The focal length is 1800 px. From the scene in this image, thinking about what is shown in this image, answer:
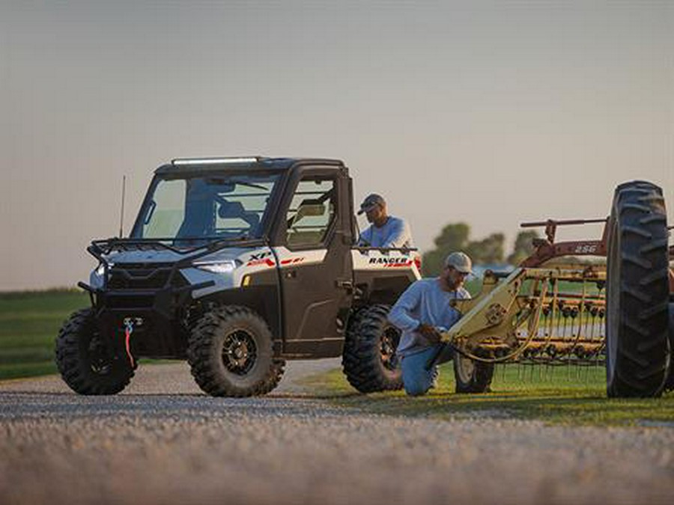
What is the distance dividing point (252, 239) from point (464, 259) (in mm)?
2768

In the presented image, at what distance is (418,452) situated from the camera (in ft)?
39.2

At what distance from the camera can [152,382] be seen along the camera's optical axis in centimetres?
2844

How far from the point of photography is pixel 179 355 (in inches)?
862

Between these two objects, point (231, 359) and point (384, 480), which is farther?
point (231, 359)

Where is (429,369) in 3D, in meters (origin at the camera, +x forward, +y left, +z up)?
(21.36, -1.10, -1.39)

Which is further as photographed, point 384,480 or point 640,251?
point 640,251

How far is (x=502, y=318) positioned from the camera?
812 inches

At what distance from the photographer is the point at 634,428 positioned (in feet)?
46.3

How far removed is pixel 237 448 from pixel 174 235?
11.0 m

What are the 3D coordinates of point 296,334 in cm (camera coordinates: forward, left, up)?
(2248, 51, -102)

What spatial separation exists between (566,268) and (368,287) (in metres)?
3.58

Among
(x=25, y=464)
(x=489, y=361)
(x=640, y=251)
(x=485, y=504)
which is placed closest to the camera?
(x=485, y=504)

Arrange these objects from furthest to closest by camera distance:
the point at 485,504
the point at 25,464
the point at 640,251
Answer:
the point at 640,251, the point at 25,464, the point at 485,504

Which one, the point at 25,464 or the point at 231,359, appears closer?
the point at 25,464

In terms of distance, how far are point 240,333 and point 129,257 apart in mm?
1789

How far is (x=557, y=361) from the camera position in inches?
838

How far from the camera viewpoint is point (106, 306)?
22234 mm

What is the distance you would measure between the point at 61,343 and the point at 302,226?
3431 mm

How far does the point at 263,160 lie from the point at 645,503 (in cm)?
1379

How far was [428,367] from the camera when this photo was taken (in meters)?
21.3

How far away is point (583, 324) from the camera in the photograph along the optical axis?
21.9 metres

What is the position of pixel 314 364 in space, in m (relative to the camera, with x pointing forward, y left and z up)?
(36.41, 0.46, -2.28)
